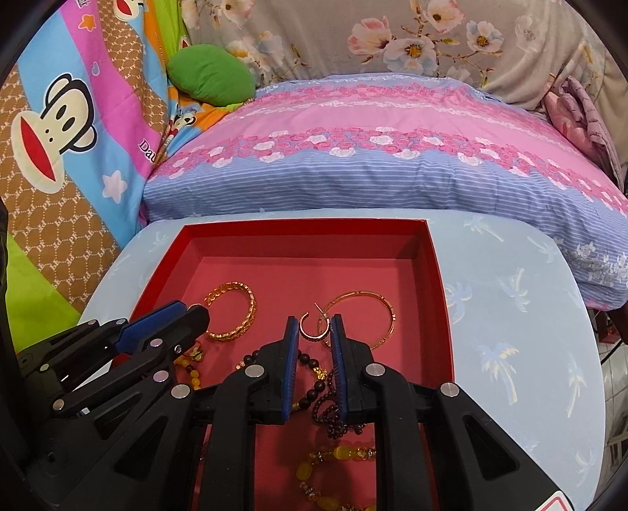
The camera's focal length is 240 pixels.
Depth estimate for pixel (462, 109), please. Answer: About 0.478 m.
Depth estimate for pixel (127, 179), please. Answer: About 0.334 m.
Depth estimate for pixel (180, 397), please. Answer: About 0.061 m.
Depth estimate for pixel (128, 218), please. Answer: About 0.346 m.
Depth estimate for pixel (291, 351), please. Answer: About 0.092 m.
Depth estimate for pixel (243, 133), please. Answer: About 0.447 m.
